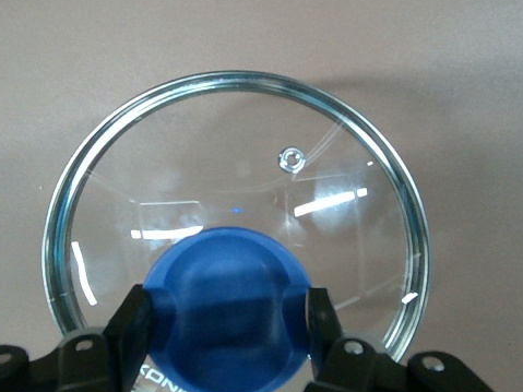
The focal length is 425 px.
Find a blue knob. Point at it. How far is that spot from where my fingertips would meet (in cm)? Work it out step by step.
Where the fingertips would meet: pixel (230, 323), depth ≈ 16.4 cm
Blue knob: pixel (227, 307), depth ≈ 14.2 cm
Forward = object depth - fingertip depth = 14.2 - 16.4 = -2.2 cm
Right of the fingertips ≈ 0.1 cm
Down from the fingertips ≈ -1.4 cm
Distance = √(forward² + right² + down²) = √((-2.2)² + 0.1² + (-1.4)²) = 2.6 cm
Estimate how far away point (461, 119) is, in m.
0.31
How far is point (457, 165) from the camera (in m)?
0.31
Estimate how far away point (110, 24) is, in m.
0.31
